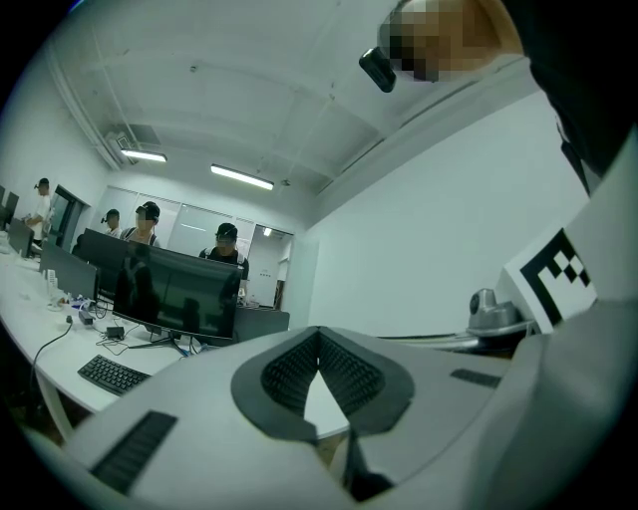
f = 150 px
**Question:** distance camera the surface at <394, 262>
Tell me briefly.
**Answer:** About 1.27 m.

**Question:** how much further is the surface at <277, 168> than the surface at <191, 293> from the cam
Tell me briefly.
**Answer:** Close to 2.37 m.

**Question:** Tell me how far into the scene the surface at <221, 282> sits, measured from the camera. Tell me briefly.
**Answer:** 0.62 m or so.

